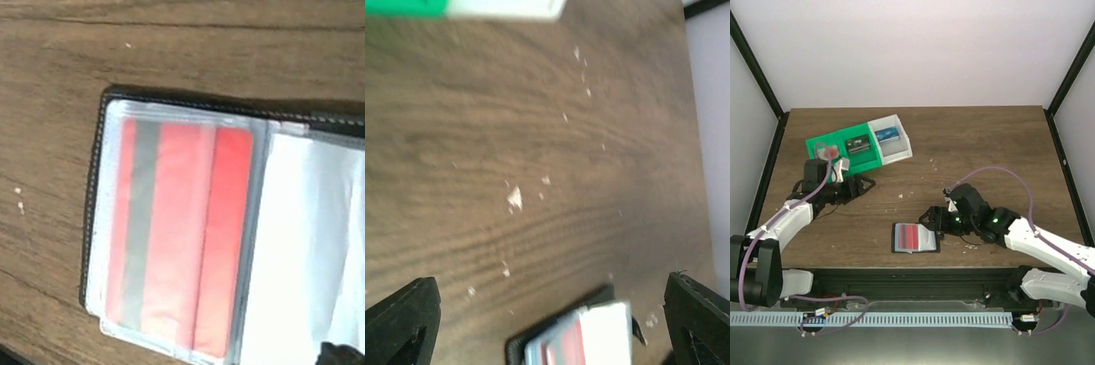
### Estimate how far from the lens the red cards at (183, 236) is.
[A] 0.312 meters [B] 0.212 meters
[B]

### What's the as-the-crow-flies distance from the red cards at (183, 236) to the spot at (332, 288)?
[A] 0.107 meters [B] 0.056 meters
[B]

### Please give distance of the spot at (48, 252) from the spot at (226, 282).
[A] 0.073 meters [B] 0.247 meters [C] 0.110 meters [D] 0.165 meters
[C]

